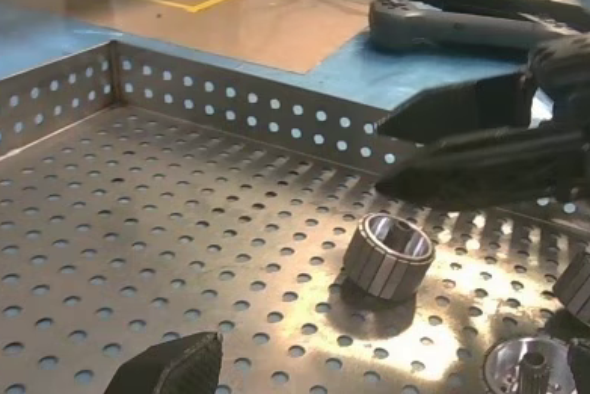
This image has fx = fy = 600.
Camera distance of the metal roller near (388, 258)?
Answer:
About 24.3 cm.
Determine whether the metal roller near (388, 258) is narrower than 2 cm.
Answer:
No.
